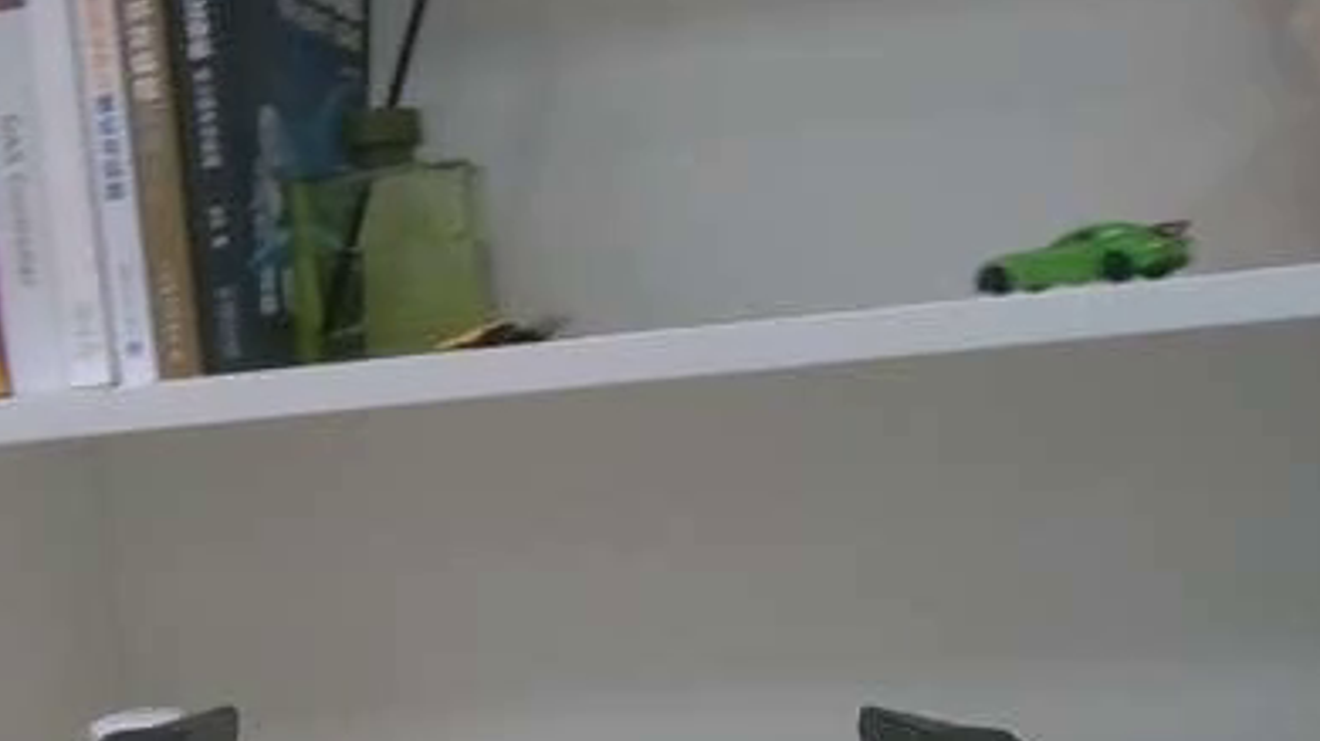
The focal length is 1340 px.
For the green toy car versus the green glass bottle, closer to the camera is the green toy car.
